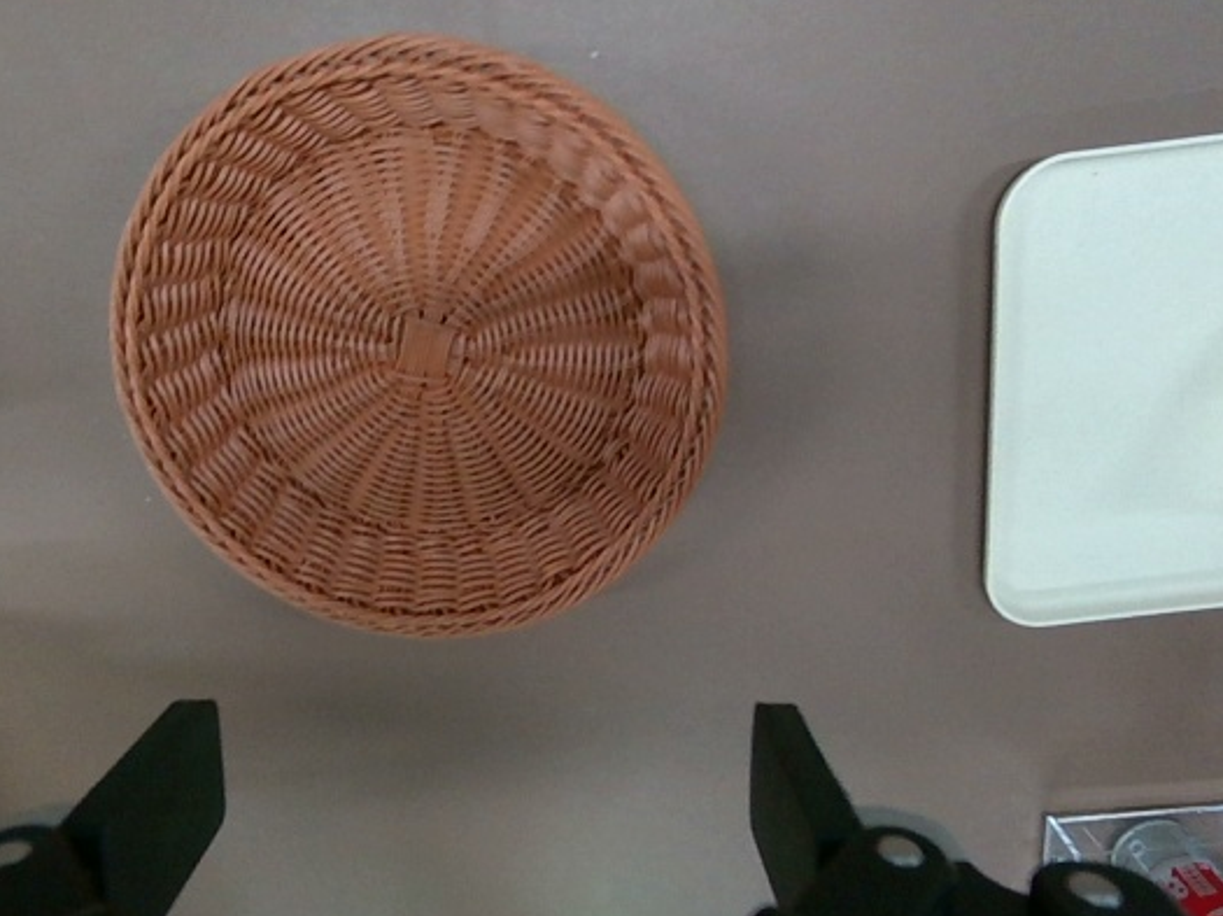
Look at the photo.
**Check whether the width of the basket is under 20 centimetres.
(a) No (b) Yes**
(a)

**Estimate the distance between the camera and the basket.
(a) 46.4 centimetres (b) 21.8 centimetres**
(a)

